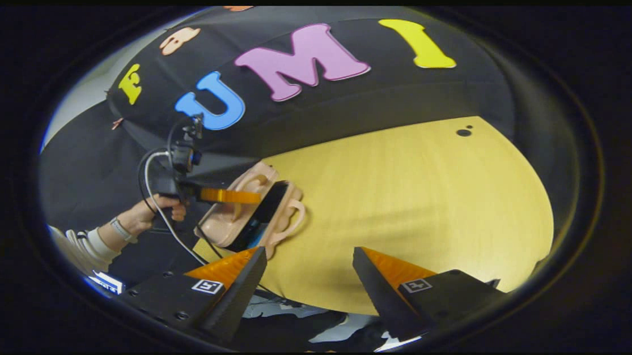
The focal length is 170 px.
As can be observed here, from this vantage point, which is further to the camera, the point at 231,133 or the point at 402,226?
the point at 231,133

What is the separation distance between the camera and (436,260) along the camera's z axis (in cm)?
21.8

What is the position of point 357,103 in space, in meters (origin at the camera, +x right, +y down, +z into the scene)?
(0.158, -0.316, 0.570)

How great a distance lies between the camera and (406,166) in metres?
0.44

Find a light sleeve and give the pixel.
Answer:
[83,247]

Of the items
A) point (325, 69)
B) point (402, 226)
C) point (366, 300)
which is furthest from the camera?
point (325, 69)

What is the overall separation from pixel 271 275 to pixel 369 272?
36.4 cm

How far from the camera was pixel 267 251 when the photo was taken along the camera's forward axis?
1.277 ft

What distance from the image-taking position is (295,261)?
0.37 meters

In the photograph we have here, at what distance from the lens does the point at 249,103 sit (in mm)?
612

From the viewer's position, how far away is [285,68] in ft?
1.52

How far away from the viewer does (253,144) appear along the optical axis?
0.83 metres

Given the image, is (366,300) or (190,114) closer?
(366,300)

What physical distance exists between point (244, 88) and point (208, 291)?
2.363ft

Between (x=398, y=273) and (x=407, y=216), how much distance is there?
28.0 centimetres

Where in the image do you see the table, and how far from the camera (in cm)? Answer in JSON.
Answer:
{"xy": [411, 202], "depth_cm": 34.7}

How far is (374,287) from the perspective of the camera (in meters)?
0.09

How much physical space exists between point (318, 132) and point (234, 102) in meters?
0.40

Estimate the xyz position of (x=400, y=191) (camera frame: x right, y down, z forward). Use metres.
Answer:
(0.211, 0.033, 0.387)
